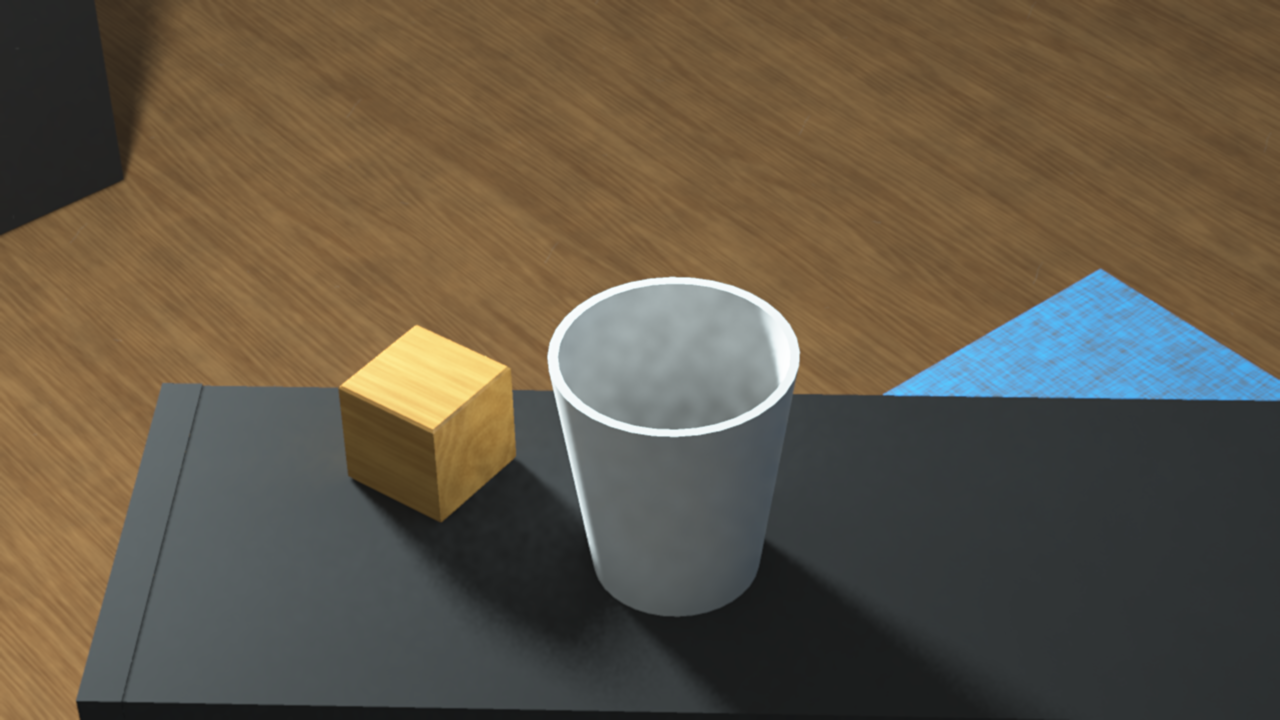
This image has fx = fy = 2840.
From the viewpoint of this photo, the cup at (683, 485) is 0.872 m away.
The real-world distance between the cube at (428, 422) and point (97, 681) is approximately 0.135 m.
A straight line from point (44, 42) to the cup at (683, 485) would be 2.206 m long.
